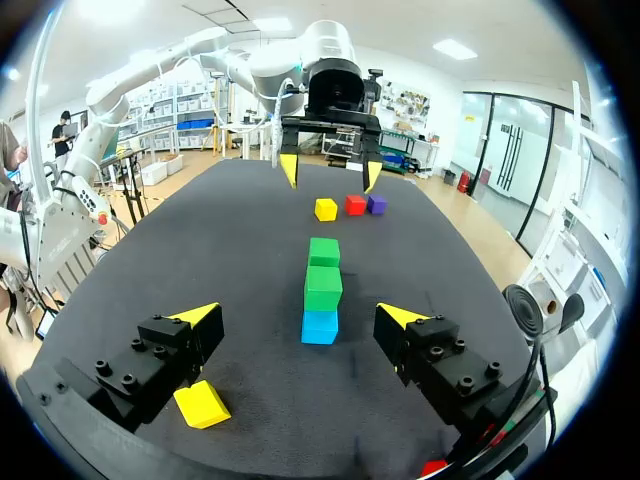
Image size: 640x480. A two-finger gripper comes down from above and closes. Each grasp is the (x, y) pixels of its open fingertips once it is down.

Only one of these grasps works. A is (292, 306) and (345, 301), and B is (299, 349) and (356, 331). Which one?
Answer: A

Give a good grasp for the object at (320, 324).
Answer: [[292, 307], [347, 309]]

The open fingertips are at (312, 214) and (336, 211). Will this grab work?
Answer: Yes

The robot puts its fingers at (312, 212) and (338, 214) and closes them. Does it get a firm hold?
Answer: Yes

